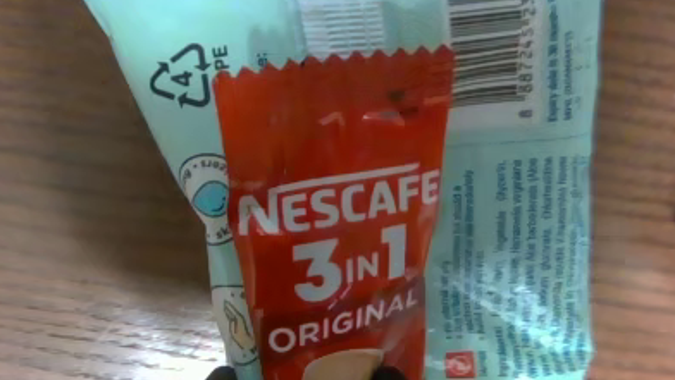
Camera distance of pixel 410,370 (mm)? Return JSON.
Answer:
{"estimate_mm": 100}
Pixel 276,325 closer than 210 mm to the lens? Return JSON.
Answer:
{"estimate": true}
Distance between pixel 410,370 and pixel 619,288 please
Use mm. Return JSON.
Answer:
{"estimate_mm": 52}
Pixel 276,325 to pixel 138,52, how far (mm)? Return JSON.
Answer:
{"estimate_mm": 49}
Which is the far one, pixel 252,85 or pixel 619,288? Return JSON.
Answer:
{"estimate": "pixel 619,288"}
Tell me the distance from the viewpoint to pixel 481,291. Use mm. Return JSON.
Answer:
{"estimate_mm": 107}
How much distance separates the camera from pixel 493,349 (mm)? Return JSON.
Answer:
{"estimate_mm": 109}
